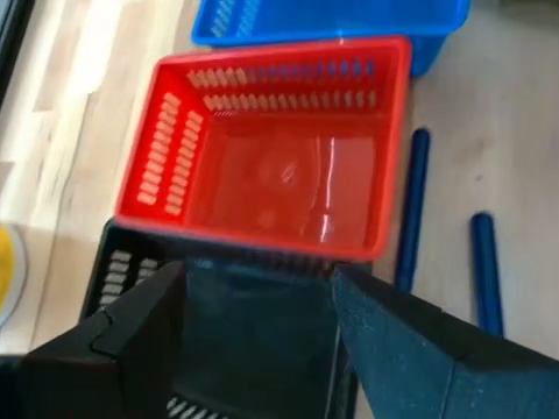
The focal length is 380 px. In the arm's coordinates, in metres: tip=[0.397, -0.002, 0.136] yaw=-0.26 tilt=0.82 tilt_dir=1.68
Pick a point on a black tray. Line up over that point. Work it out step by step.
Black tray: at (262, 368)
Going straight down, the gripper lands at: (321, 324)
Gap right in the image: about -0.037 m
Gap up in the image: about -0.022 m
Image right, in the arm's axes = (cos(yaw), sin(yaw)) = (cos(-0.26), sin(-0.26)) = (0.966, -0.257)
Image up, in the arm's axes = (-sin(yaw), cos(yaw)) = (0.257, 0.966)
Move = gap right * image right + gap up * image up = -0.037 * (0.966, -0.257) + (-0.022) * (0.257, 0.966) = (-0.041, -0.012) m
Goal = tip + move = (0.397, -0.002) + (-0.041, -0.012) = (0.356, -0.014) m
Distance to move = sqrt((-0.041)^2 + (-0.012)^2) = 0.043 m
Already lined up (within 0.02 m)? 0.043 >= 0.02, so no
